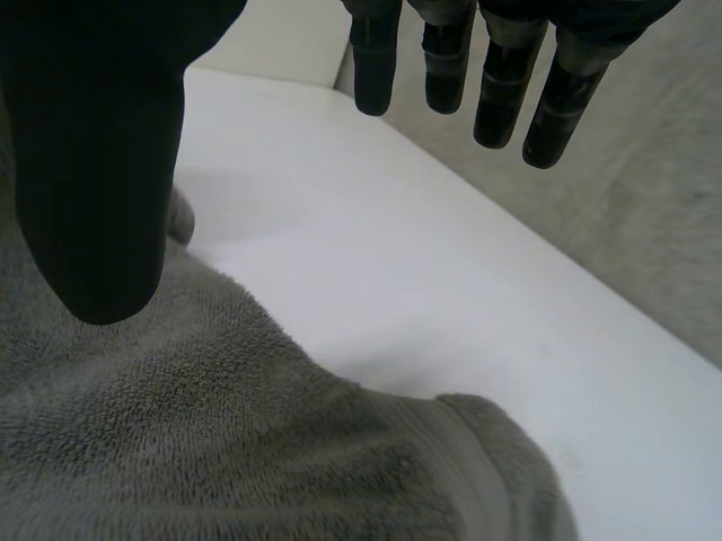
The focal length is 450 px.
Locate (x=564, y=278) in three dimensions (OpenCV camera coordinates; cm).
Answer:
(26.8, 1.6, 57.2)

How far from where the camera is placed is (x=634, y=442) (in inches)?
14.36

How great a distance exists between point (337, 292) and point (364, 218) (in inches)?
6.00

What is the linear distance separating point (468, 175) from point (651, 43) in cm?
29.5

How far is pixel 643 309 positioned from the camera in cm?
57.8

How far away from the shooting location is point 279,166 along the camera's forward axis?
54.7 centimetres

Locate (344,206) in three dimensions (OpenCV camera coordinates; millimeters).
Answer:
(-14, -70, 520)

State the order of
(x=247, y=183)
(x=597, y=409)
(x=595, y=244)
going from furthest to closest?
(x=595, y=244)
(x=247, y=183)
(x=597, y=409)

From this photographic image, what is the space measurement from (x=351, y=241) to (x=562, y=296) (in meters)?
0.27

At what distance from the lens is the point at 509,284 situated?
1.657 ft

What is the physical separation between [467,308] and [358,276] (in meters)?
0.11

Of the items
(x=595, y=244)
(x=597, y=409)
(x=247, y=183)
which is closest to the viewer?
(x=597, y=409)

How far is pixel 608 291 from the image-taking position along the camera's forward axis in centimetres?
59.5

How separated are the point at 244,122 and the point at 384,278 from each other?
34.3 centimetres

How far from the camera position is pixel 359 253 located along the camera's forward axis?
0.45 metres

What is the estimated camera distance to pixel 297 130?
66.7cm

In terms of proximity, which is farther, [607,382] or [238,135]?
[238,135]

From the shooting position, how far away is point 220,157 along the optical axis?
20.26 inches

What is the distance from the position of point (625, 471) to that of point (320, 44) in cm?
82.2

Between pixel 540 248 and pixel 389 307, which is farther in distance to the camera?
pixel 540 248

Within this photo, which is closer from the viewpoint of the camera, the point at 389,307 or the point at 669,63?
the point at 389,307

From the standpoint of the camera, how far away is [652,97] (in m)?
0.54

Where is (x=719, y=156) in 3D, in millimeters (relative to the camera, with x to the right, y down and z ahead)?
(412, -126, 501)
